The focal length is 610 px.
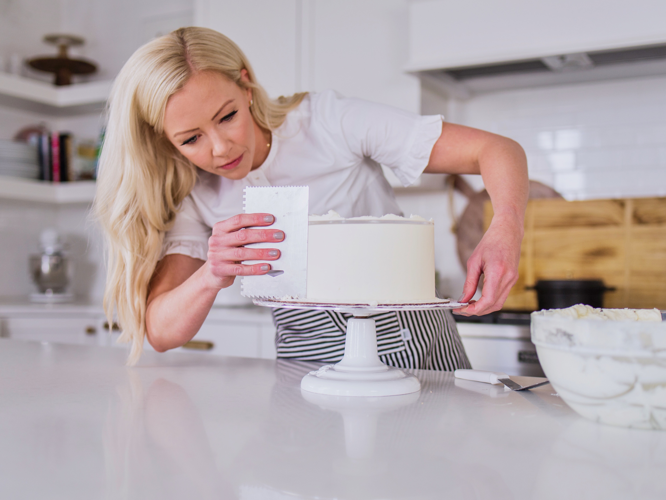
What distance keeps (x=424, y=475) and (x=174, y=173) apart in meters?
0.95

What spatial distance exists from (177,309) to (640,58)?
1872 mm

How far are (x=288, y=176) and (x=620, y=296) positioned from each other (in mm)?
1589

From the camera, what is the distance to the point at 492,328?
202 centimetres

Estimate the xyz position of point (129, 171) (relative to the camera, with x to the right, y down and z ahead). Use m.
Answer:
(-0.39, -0.15, 1.19)

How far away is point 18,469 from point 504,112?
2.40 m

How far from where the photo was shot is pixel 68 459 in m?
0.54

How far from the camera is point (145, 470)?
1.65ft

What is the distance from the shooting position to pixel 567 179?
2.46m

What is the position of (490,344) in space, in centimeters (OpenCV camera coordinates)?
(52, 31, 203)

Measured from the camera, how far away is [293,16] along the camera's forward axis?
257 cm

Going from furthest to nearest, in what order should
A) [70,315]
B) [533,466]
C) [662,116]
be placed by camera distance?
1. [70,315]
2. [662,116]
3. [533,466]

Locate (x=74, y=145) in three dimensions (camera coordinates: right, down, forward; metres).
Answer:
(-1.30, -0.52, 3.13)

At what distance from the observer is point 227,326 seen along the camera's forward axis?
2.42 metres

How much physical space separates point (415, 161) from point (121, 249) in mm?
585

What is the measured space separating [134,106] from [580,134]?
1890mm

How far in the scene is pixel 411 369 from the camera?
1.02 metres

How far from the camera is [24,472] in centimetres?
51

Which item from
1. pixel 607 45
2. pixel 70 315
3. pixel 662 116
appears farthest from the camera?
pixel 70 315

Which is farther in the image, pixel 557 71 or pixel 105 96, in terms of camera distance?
pixel 105 96

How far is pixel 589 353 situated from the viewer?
56 cm

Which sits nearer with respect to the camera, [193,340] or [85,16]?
[193,340]

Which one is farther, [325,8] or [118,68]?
[118,68]
